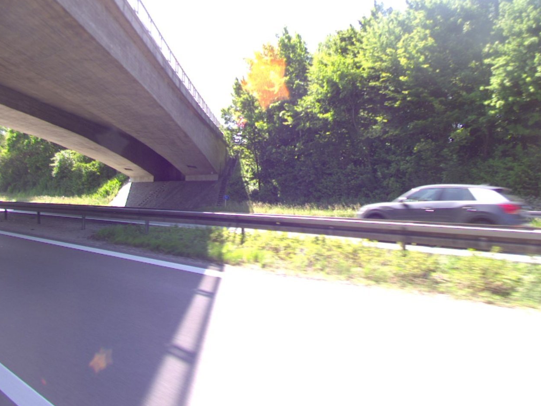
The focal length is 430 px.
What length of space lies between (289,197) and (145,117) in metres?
15.5

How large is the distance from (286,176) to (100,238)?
2532cm

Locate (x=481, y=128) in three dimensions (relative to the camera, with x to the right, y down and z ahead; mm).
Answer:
(14582, -4980, 29719)

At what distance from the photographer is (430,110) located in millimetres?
29317

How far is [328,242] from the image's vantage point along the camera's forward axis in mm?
8439

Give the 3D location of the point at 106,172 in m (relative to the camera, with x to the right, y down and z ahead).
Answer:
(-24.13, -4.30, 62.97)

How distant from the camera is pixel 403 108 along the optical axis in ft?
112

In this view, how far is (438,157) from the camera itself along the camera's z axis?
29.7m

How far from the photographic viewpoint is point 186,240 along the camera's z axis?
395 inches

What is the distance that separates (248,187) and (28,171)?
50113mm

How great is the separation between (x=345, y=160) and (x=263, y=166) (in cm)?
809

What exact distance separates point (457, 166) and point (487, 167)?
1768 mm

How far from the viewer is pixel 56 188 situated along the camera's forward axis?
66843 millimetres

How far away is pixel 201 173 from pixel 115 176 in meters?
22.6

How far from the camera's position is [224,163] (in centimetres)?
5332

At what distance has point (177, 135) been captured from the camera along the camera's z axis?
100 ft

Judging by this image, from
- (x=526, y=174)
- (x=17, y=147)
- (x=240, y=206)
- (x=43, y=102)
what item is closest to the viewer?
(x=526, y=174)

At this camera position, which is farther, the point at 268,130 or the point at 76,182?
the point at 76,182

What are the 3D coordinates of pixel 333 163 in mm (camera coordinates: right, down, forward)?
(5106, -3100, 34489)

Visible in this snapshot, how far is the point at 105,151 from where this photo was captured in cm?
4176

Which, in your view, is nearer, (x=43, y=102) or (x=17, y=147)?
(x=43, y=102)

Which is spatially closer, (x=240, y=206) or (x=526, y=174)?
(x=526, y=174)

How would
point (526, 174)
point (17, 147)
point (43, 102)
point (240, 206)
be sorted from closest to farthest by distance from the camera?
point (526, 174)
point (43, 102)
point (240, 206)
point (17, 147)
